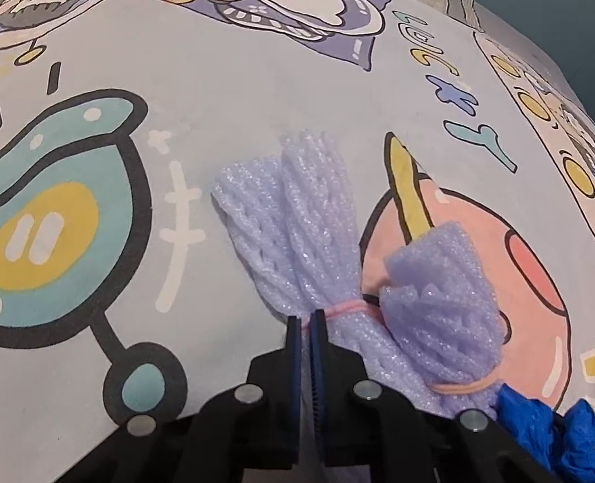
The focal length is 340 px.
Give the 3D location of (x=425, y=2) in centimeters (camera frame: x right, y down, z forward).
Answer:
(30.0, -56.3, 62.1)

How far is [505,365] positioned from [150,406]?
0.155 meters

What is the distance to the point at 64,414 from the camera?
0.277 feet

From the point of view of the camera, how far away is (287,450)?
6.2 centimetres

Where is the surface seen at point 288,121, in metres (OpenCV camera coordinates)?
(-0.005, -0.065, 0.178)

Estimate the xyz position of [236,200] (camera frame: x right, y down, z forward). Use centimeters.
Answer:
(-2.5, -1.7, 13.9)

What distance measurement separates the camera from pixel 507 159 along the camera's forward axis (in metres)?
0.230

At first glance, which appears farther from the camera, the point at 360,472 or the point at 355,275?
the point at 355,275

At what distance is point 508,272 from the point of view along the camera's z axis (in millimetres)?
169

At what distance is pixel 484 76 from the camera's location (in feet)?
0.981

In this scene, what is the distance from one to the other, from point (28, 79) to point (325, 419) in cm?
24.2

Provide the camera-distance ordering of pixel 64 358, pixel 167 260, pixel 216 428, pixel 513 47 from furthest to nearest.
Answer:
pixel 513 47, pixel 167 260, pixel 64 358, pixel 216 428

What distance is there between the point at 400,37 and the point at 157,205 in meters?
0.298

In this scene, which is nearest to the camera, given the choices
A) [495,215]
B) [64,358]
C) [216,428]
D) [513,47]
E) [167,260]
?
[216,428]

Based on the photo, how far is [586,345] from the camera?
0.513ft

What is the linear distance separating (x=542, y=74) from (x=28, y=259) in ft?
3.120

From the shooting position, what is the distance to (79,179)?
5.10 inches

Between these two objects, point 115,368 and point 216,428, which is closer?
point 216,428

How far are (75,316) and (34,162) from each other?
0.084 meters

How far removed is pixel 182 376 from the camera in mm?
105

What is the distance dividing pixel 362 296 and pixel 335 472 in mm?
68

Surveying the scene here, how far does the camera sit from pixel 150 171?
0.141m
